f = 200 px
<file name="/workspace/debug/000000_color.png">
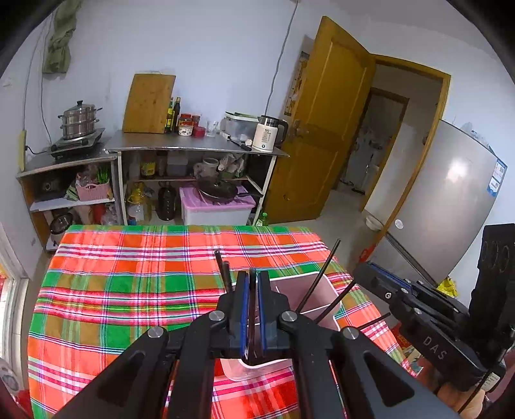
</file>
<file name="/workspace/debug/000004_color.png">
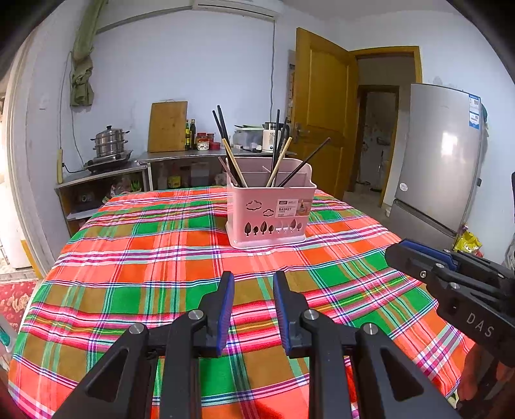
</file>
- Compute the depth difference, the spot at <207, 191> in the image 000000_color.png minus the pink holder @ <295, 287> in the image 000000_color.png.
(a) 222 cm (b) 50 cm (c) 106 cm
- c
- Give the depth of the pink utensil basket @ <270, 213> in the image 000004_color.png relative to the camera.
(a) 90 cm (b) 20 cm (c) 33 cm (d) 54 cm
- c
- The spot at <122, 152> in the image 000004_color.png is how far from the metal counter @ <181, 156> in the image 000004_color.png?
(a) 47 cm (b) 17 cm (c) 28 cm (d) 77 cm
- a
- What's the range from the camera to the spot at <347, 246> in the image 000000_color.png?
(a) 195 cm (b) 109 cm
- a
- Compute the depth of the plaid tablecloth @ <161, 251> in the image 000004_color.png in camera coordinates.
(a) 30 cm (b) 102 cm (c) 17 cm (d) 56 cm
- a
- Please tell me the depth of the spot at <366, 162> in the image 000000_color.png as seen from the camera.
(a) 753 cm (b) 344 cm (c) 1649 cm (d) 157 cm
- b
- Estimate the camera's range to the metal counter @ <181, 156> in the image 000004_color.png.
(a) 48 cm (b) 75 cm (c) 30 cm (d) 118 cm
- d
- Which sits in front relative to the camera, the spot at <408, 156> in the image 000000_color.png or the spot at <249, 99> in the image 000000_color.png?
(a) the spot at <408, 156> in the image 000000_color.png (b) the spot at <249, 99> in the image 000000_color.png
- b
